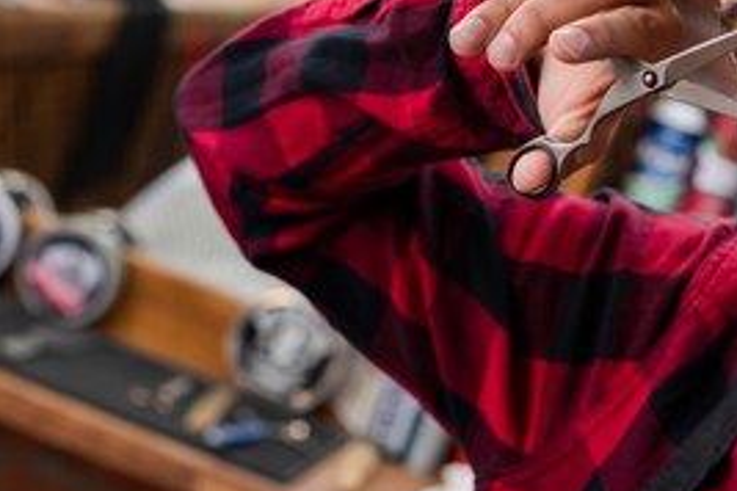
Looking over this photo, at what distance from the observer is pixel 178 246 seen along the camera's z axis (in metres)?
2.95

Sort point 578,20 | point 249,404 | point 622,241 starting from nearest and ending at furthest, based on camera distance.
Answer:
point 578,20 < point 622,241 < point 249,404

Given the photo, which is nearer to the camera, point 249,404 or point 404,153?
point 404,153

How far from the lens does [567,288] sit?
61.0 inches

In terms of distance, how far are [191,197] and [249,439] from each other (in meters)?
0.54

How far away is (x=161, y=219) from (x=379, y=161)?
4.87 ft

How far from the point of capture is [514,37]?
1.32 meters

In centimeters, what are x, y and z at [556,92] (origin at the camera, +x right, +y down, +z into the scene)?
(15, -12, 141)

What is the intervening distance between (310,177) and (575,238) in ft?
0.81

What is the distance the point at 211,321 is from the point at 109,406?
0.33 metres

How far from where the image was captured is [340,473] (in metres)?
2.57

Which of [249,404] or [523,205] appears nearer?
[523,205]

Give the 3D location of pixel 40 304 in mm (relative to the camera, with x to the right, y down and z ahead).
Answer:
(-532, 97, 2871)

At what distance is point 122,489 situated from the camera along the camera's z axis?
2.84m

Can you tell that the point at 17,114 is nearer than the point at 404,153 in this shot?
No

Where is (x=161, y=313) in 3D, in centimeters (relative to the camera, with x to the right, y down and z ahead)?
(-34, 11, 289)

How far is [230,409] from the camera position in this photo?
8.89ft

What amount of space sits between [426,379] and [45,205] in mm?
1544

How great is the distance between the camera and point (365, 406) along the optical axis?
2.75 metres

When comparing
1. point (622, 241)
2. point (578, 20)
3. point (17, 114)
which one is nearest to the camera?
point (578, 20)

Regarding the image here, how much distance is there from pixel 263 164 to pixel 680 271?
0.40 m

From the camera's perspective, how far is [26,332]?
110 inches

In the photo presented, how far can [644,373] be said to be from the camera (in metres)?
1.47
